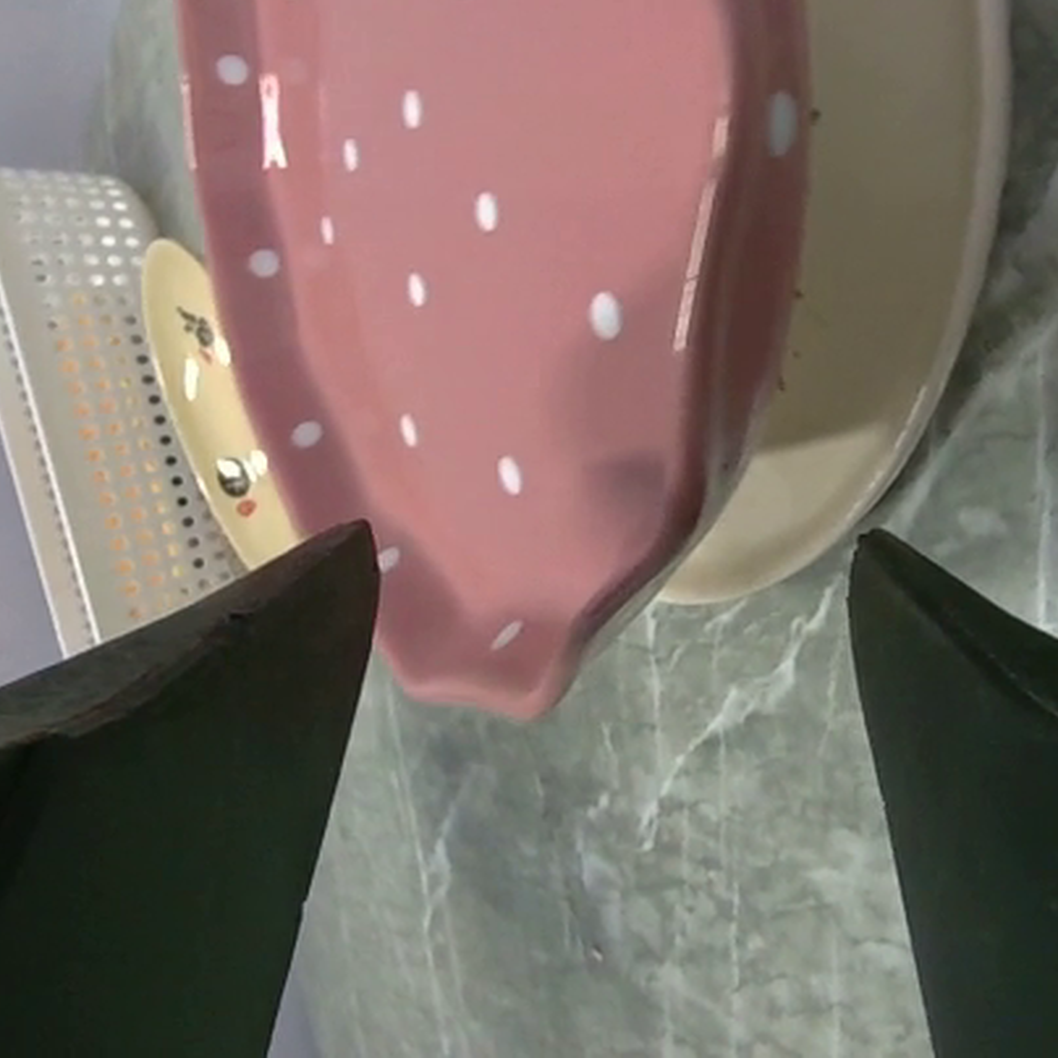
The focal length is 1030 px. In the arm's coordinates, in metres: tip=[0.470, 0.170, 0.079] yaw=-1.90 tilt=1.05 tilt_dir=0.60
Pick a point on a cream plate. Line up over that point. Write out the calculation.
Cream plate: at (886, 273)
Where the gripper would land: (615, 548)
Error right in the image ~ 0.002 m
Error up in the image ~ 0.035 m
Image right, in the arm's axes = (cos(yaw), sin(yaw)) = (cos(-1.90), sin(-1.90)) = (-0.323, -0.946)
Image up, in the arm's axes = (-sin(yaw), cos(yaw)) = (0.946, -0.323)
Move = error right * image right + error up * image up = 0.002 * (-0.323, -0.946) + 0.035 * (0.946, -0.323) = (0.032, -0.013) m
Target = tip + move = (0.470, 0.170) + (0.032, -0.013) = (0.502, 0.157) m
Distance to move = sqrt(0.032**2 + (-0.013)**2) = 0.035 m
Lined up to begin with (within 0.02 m)? 0.035 >= 0.02, so no
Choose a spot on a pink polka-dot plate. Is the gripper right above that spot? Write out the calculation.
Pink polka-dot plate: at (493, 195)
Where the gripper would land: (615, 548)
Error right in the image ~ -0.034 m
Error up in the image ~ 0.047 m
Image right, in the arm's axes = (cos(yaw), sin(yaw)) = (cos(-1.90), sin(-1.90)) = (-0.323, -0.946)
Image up, in the arm's axes = (-sin(yaw), cos(yaw)) = (0.946, -0.323)
Move = error right * image right + error up * image up = -0.034 * (-0.323, -0.946) + 0.047 * (0.946, -0.323) = (0.055, 0.017) m
Target = tip + move = (0.470, 0.170) + (0.055, 0.017) = (0.525, 0.187) m
Distance to move = sqrt(0.055**2 + 0.017**2) = 0.058 m
Lined up (within 0.02 m)? 0.058 >= 0.02, so no
